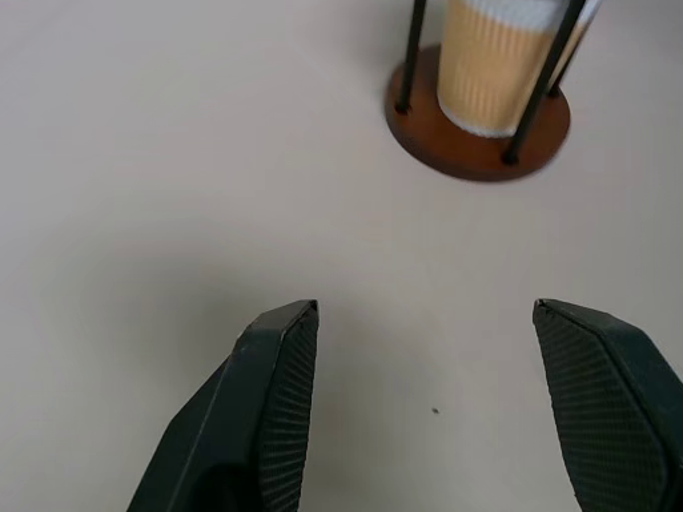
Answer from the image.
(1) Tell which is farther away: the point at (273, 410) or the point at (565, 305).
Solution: The point at (565, 305)
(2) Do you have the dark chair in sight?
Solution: No
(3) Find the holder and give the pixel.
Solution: (474, 158)
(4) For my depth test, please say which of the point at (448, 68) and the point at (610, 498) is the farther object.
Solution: The point at (448, 68)
